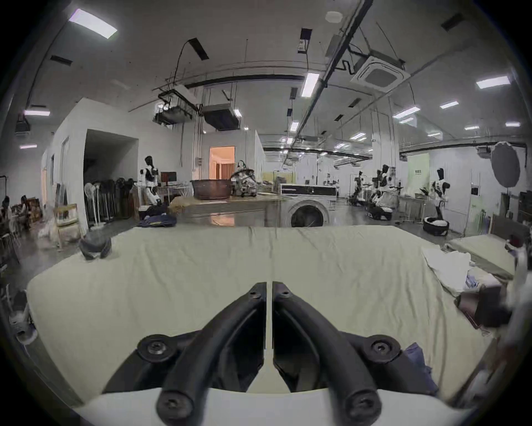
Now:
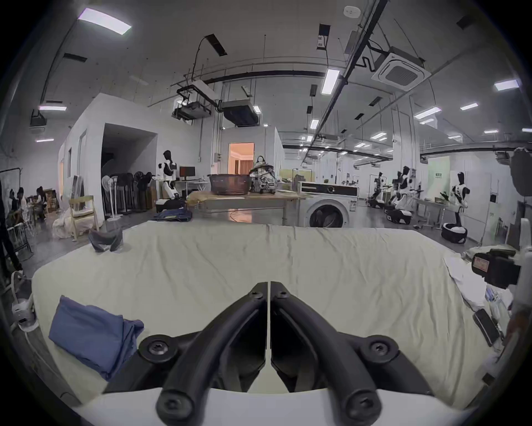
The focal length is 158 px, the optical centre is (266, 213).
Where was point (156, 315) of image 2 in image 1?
[151, 317]
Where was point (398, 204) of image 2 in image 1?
[379, 201]
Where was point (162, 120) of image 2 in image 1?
[144, 125]
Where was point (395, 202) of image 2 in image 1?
[375, 199]
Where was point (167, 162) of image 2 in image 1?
[149, 168]
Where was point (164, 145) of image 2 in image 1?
[145, 150]
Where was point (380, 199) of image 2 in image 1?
[361, 197]
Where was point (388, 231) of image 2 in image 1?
[366, 228]
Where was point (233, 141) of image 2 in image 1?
[214, 145]
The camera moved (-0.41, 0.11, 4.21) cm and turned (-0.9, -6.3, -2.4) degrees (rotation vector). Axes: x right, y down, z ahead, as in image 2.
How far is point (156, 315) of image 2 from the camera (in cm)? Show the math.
Match in image 1: (151, 317)
Lens distortion: too large to triangulate
Estimated depth: about 25.4 cm
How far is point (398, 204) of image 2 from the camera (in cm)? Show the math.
Match in image 1: (379, 201)
Lens distortion: too large to triangulate
Estimated depth: about 328.5 cm
